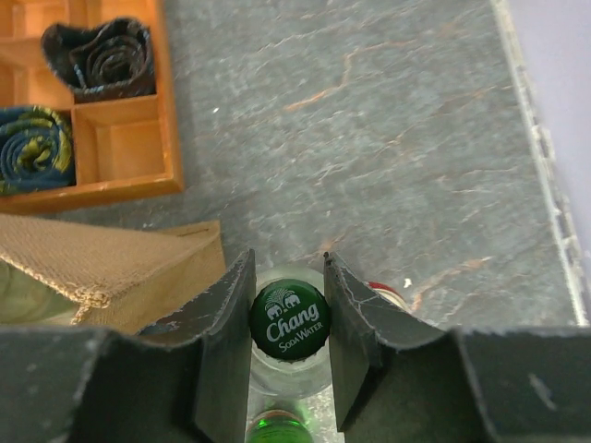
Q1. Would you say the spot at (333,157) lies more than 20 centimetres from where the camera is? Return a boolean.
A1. true

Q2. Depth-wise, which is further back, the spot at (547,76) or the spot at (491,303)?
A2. the spot at (547,76)

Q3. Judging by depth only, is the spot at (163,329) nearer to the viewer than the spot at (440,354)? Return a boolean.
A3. false

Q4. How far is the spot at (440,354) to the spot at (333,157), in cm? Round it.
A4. about 38 centimetres

